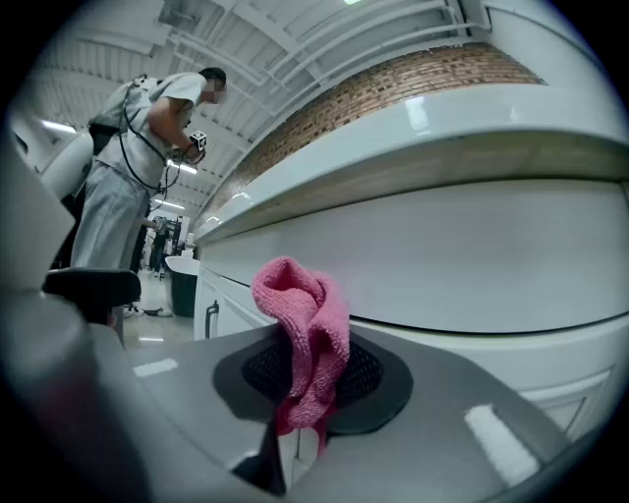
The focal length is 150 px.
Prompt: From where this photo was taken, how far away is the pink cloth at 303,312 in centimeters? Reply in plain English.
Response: Looks like 8 cm.

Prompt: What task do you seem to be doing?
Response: Picking up or moving a cloth.

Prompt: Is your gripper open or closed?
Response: Your gripper appears to be closed on a cloth.

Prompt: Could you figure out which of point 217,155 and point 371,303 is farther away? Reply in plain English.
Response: Point 217,155 is further.

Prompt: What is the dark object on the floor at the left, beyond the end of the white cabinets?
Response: It looks like a dark bin with a white liner over its rim.

